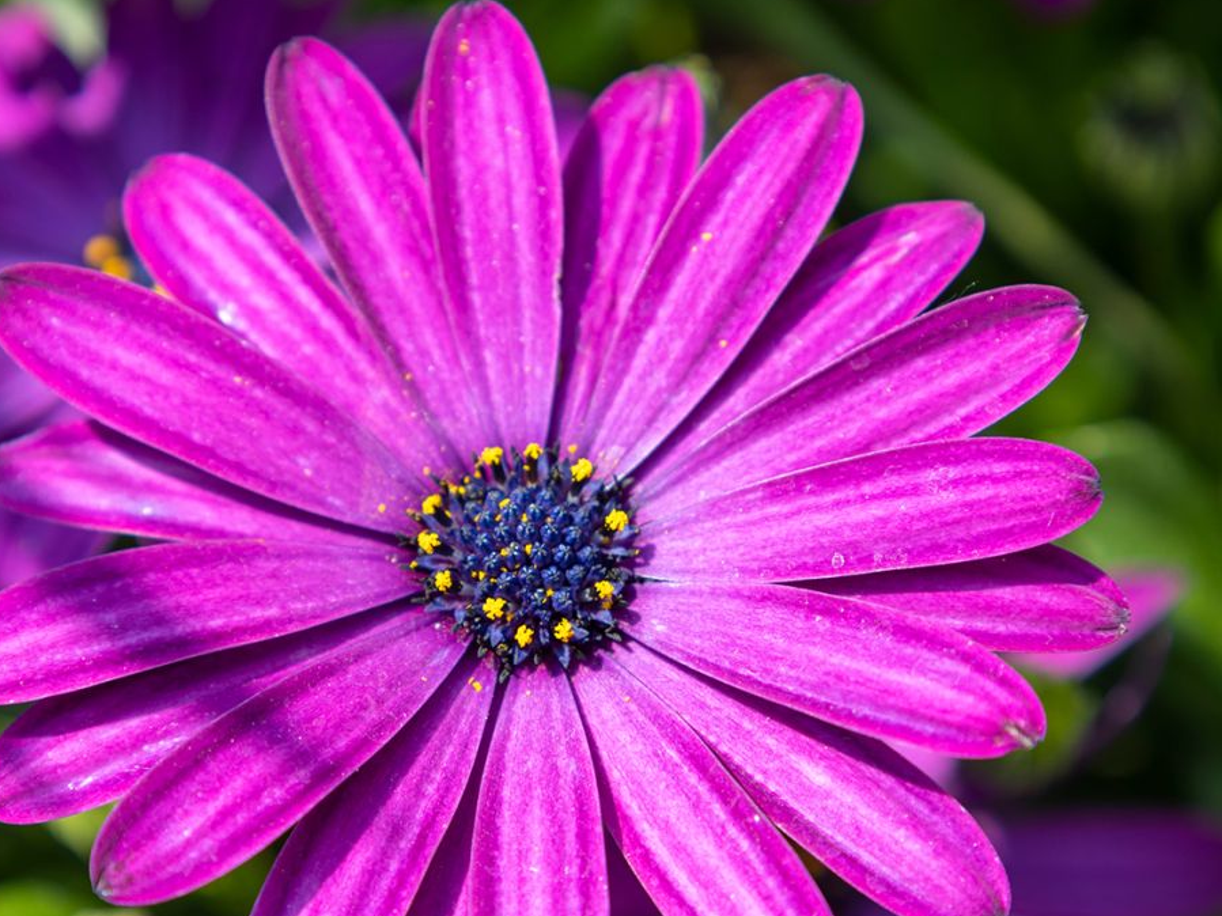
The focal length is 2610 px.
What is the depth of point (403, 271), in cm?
14.4
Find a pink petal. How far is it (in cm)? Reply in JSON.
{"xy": [495, 212], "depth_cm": 14.3}
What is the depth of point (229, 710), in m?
0.136
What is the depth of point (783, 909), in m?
0.130
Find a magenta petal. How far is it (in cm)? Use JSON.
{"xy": [158, 613], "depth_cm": 13.6}
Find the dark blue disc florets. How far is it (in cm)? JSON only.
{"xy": [526, 555], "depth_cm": 15.0}
